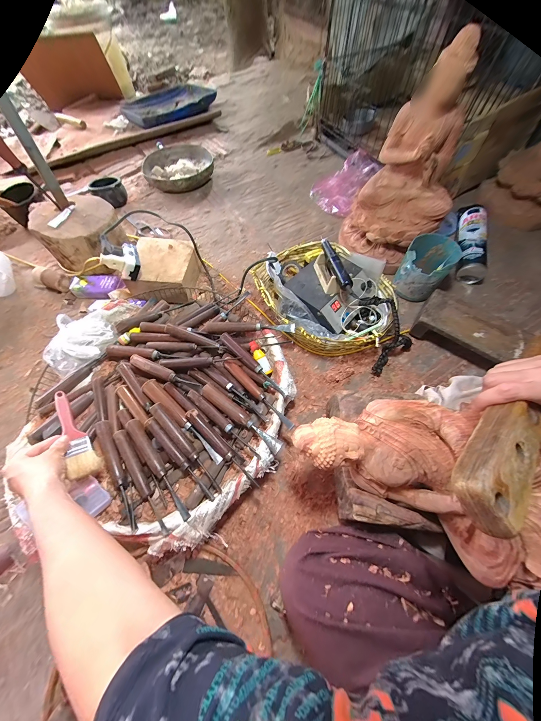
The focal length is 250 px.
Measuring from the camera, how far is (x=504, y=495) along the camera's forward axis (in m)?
0.171

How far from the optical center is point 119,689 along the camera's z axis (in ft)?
0.520

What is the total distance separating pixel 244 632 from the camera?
0.377 meters

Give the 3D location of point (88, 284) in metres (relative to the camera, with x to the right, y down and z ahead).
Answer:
(-0.461, -0.193, 0.629)

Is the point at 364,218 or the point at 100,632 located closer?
the point at 100,632

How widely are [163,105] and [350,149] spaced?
0.785 meters

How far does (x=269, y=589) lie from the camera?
1.316 ft

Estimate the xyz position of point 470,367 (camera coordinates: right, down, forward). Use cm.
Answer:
(45.9, 1.7, 57.0)

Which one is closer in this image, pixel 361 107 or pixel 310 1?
pixel 361 107

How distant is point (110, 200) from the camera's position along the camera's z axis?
782mm

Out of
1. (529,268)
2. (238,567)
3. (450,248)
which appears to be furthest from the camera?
(529,268)

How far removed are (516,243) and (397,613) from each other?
38.43 inches

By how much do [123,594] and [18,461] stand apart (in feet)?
0.795

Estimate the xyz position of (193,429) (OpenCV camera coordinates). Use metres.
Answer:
(-0.137, 0.122, 0.440)

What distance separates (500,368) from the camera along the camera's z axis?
27.1 cm

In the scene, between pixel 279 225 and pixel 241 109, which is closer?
pixel 279 225

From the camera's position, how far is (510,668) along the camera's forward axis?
162mm

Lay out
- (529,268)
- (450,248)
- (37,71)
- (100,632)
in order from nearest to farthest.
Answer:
(100,632), (450,248), (529,268), (37,71)

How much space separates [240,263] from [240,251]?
0.174ft

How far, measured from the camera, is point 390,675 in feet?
0.606

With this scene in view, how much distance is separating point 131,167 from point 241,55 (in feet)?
3.580

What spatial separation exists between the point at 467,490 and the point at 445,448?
7.92 inches

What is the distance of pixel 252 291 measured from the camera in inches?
25.98
